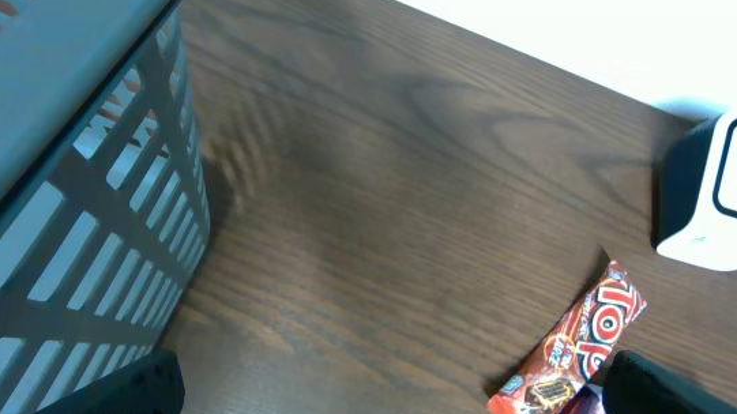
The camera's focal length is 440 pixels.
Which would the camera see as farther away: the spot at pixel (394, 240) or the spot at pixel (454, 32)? The spot at pixel (454, 32).
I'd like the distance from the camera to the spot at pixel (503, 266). Roughly 37 cm.
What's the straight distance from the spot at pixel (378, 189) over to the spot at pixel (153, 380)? Roughly 30 cm.
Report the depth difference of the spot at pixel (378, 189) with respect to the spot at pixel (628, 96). Roughly -8 cm.
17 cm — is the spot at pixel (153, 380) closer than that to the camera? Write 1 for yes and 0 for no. 1
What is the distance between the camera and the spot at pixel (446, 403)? Roughly 33 cm.
